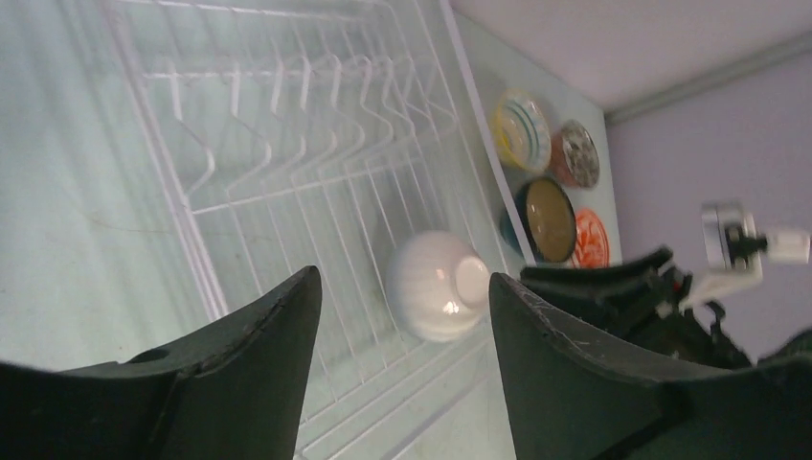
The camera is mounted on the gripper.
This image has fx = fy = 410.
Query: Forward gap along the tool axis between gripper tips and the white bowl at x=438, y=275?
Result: It's 133 mm.
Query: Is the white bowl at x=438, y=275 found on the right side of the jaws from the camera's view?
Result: yes
